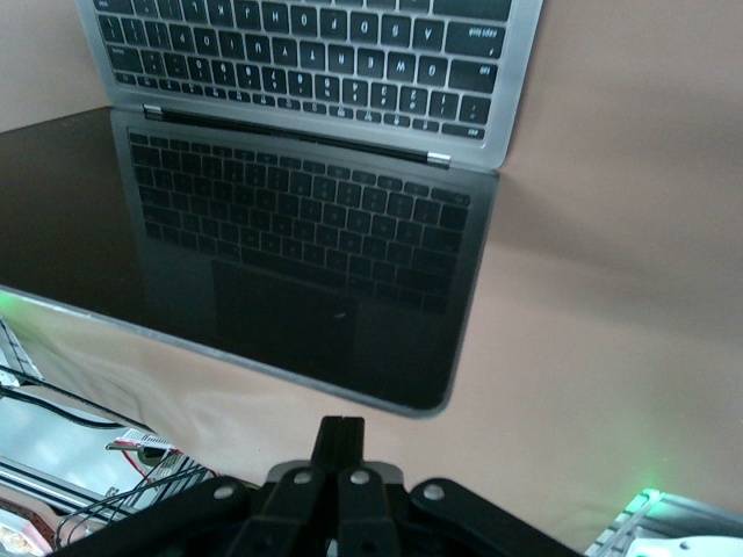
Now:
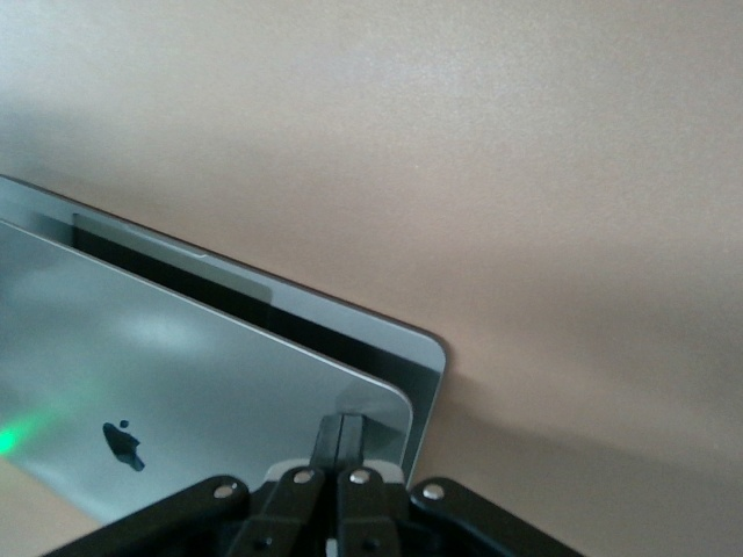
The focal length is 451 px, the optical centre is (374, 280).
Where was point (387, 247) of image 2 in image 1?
out of view
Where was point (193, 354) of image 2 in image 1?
out of view
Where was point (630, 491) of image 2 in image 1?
out of view
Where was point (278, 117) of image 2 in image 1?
out of view
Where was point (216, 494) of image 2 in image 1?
on the gripper
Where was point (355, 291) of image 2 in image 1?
out of view
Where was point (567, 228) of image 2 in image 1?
out of view
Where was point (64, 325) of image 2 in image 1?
out of view
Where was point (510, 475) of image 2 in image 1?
out of view
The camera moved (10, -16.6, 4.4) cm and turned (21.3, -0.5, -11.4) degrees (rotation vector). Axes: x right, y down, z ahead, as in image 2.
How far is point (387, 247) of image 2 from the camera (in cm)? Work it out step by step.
In image 1: out of view, so can't triangulate
Depth by eye ≈ 18.9 cm
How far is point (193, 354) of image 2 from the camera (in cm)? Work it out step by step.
In image 1: out of view, so can't triangulate
Depth by eye ≈ 19.4 cm
